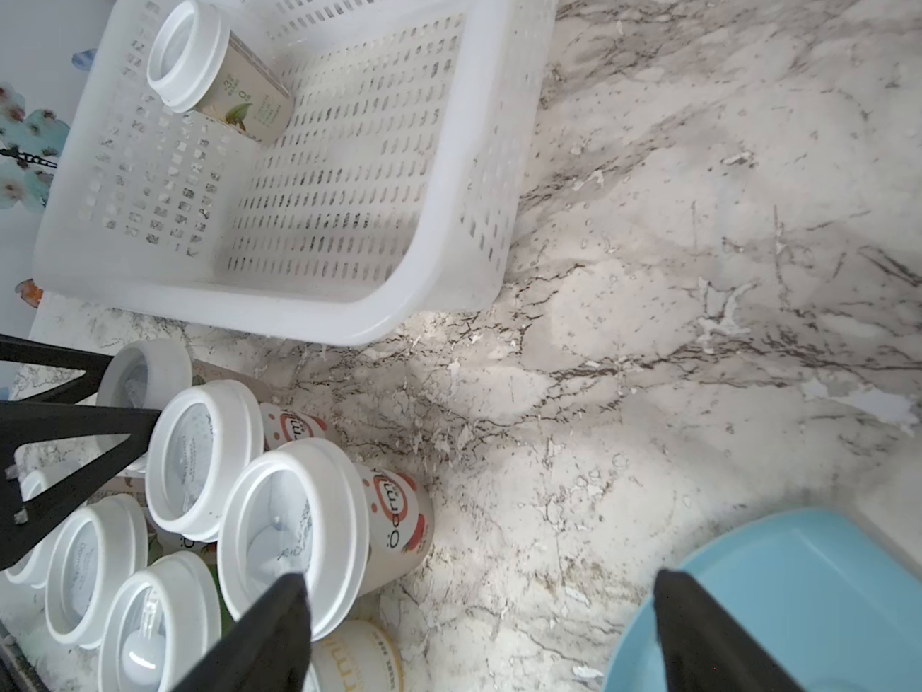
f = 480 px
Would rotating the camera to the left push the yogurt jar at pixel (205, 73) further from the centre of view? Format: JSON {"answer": "no"}
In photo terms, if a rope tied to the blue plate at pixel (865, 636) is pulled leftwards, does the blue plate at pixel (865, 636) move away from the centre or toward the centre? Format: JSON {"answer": "toward the centre"}
